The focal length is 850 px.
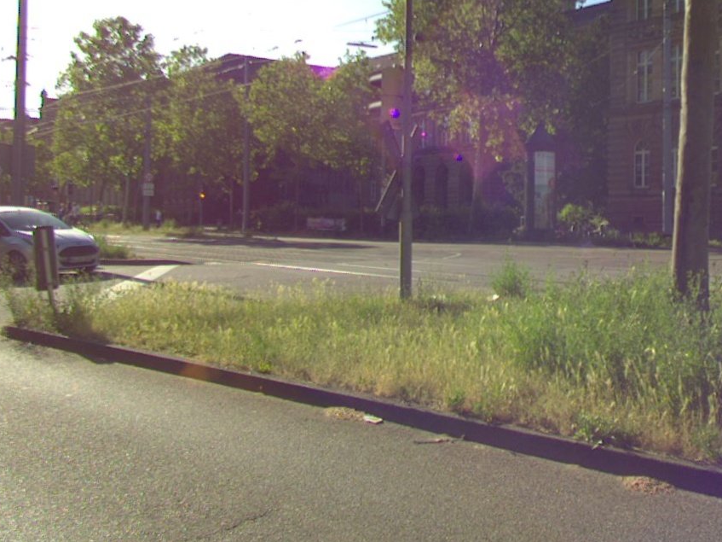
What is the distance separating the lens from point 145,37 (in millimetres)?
51880

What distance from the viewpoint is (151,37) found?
2057 inches

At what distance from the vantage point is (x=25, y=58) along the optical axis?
26.2 metres

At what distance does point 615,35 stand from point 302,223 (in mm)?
23163

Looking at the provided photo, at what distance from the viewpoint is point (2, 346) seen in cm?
978

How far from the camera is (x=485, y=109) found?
37.1 metres

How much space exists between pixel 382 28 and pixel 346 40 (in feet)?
6.12

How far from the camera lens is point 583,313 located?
7.13m

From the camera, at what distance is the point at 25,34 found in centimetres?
2616

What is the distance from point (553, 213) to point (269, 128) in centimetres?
3010

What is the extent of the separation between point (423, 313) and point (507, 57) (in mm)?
31974

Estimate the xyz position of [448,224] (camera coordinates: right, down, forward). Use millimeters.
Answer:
(4565, -2256, 43518)

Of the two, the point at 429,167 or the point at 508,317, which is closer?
the point at 508,317

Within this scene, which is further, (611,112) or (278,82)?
(278,82)

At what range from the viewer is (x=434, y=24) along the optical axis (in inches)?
1537

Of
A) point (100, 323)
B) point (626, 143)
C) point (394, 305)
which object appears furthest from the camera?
point (626, 143)

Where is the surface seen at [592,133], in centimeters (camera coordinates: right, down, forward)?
(1379, -793, 4912)

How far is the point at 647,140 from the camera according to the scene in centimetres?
4459

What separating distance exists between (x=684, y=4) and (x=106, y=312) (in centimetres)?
690

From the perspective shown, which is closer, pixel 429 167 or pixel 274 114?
pixel 274 114

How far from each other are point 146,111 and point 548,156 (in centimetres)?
2542

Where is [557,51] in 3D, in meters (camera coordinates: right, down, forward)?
(8.87, -9.60, 37.04)

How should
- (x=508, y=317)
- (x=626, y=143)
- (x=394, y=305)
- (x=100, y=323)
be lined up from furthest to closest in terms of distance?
(x=626, y=143) → (x=394, y=305) → (x=100, y=323) → (x=508, y=317)
